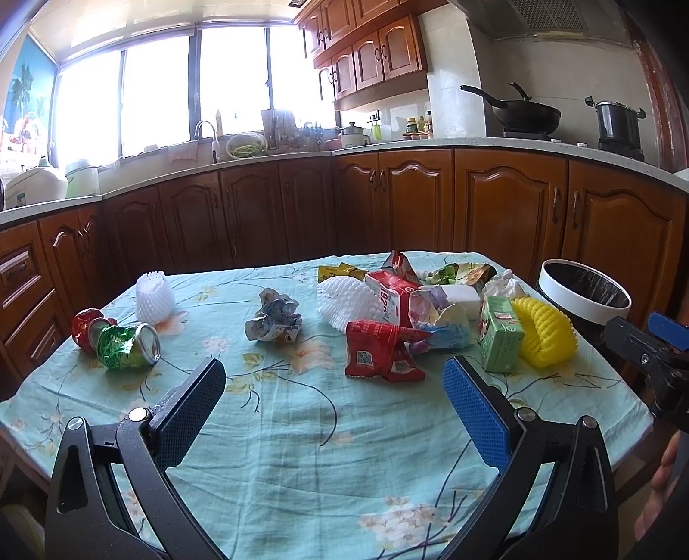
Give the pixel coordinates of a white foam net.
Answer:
(154, 297)

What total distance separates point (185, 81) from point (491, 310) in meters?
2.526

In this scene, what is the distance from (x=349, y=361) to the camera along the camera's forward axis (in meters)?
0.241

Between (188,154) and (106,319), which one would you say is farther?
(188,154)

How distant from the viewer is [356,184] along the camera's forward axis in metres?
1.465

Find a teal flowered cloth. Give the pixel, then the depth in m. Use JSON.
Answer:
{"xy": [302, 435], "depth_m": 0.184}

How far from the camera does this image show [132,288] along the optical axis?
0.516 meters

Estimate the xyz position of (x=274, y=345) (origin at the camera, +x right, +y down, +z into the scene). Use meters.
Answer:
(-0.067, 0.074, 0.303)

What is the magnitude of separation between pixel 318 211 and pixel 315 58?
1473mm

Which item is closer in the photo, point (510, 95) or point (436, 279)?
point (436, 279)

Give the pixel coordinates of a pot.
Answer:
[616,123]

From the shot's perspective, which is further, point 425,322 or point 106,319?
point 106,319

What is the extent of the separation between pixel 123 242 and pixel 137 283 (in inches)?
46.62

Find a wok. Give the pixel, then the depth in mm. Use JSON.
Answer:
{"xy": [523, 114], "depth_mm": 663}

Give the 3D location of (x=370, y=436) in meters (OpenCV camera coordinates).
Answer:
(0.030, 0.118, 0.180)

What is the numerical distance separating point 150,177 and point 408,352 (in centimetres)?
206.4

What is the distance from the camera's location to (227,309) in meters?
0.393

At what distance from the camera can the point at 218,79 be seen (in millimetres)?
1602

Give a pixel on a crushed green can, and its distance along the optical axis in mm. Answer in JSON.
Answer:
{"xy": [127, 341], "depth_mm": 255}

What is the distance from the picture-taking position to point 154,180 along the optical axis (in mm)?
1131

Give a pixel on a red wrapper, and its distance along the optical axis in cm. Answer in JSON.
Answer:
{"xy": [379, 351], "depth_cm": 22.2}

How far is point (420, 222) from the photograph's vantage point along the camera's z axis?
3.744 ft

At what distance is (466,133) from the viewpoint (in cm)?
104.5
